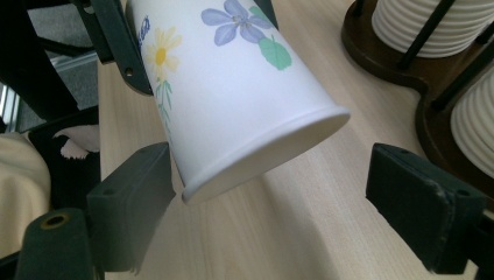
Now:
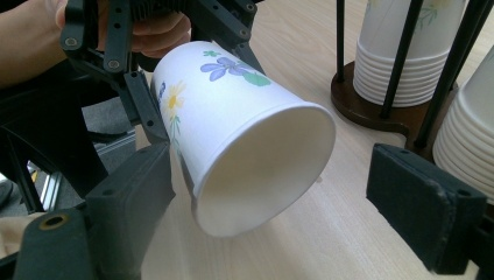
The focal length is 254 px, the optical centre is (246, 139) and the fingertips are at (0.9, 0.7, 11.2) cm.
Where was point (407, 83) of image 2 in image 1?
[443, 28]
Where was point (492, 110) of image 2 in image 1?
out of view
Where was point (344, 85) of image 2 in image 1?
[360, 21]
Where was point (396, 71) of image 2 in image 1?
[436, 16]
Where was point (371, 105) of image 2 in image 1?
[389, 51]
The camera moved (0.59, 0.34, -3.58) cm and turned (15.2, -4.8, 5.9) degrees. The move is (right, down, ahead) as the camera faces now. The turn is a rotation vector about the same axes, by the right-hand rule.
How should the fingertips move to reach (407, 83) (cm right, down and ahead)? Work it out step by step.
Match in image 1: (443, 28)
Lens distortion: small
With the camera's turn undone = (443, 28) rotated by (-15.2, 4.8, -5.9) degrees = (451, 77)
Shift in x = 451 - 407 = 44 px
Pixels from centre = 451 - 246 = 205 px
Depth = (focal length · move right - pixels from centre · move ahead) / shift = (254 · 0.59 - 205 · (-3.58)) / 44 = (149.86 - (-733.9)) / 44 = 883.76 / 44 = 20.1 cm
Right of the camera = (x - centre x) · depth / focal length = (407 - 246) · 20.1 / 254 = 12.7 cm
Down from the camera = (y - centre y) · depth / focal length = (83 - 139) · 20.1 / 254 = -4.4 cm
Offset = (right, down, depth) - fingertips = (12.7, -4.4, 20.1) - (0.9, 0.7, 11.2) = (11.8, -5.1, 8.9) cm
Would the fingertips close on that exact spot? no
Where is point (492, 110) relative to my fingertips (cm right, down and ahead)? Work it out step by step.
Match in image 1: out of view, so can't triangulate
Estimated depth ≈ 12.7 cm
Right of the camera = (x - centre x) · depth / focal length = (492 - 246) · 12.7 / 254 = 12.3 cm
Down from the camera = (y - centre y) · depth / focal length = (110 - 139) · 12.7 / 254 = -1.4 cm
Offset = (right, down, depth) - fingertips = (12.3, -1.4, 12.7) - (0.9, 0.7, 11.2) = (11.4, -2.1, 1.5) cm
Would the fingertips close on that exact spot? no
